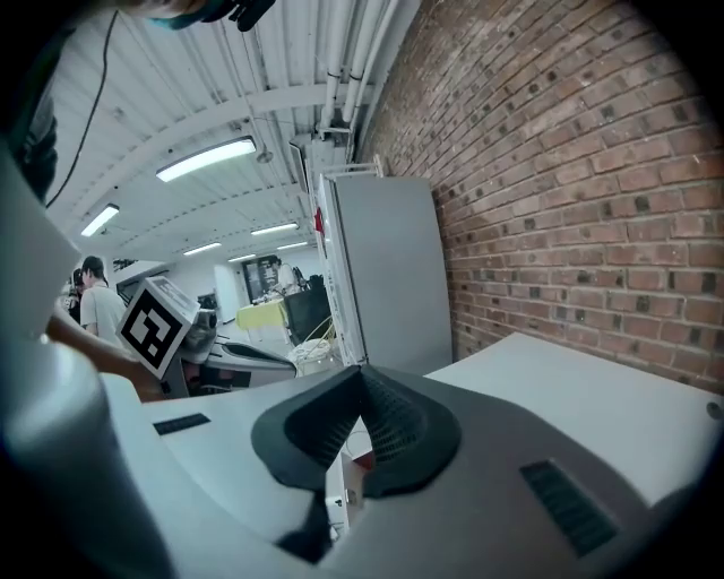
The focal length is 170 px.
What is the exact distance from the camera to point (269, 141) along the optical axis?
5.447ft

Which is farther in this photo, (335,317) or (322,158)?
(322,158)

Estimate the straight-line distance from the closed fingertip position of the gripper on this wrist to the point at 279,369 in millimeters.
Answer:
114

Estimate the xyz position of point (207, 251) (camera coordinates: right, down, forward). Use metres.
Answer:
(-4.385, -1.032, 3.815)

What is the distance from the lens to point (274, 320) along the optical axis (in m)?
2.715

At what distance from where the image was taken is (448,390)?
0.242ft

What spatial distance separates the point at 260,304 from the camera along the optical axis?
2.734m

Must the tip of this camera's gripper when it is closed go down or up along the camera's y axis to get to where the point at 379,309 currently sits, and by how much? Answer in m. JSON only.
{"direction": "down", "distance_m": 0.042}

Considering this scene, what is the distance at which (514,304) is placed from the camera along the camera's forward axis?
1.750ft

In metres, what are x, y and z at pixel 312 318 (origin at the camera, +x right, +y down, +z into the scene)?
(-0.511, 0.314, 1.708)

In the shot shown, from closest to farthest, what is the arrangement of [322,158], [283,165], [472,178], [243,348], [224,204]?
[243,348] < [472,178] < [322,158] < [283,165] < [224,204]

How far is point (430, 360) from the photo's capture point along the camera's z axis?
0.843 m

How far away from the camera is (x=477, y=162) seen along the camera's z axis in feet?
1.716

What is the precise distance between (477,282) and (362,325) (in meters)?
0.569

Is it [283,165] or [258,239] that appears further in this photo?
[258,239]

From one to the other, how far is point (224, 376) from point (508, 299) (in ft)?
2.740

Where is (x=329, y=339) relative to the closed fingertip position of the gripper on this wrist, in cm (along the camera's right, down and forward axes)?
(-29.5, 42.9, 142.5)

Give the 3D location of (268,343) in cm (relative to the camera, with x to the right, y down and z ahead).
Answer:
(-193.9, 114.6, 319.2)

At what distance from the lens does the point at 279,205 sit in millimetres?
3547

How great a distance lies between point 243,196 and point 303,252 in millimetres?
1991

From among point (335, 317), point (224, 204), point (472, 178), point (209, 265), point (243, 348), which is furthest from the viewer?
point (209, 265)

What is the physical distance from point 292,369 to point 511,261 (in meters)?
0.748

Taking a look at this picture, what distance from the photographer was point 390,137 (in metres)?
1.081

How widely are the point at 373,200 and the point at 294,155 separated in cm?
192.4

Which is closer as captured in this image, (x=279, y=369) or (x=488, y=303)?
(x=279, y=369)

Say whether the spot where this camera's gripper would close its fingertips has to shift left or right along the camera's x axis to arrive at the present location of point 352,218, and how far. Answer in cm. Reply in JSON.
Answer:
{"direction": "left", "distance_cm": 3.5}

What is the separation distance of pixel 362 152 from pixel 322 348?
2.188 meters
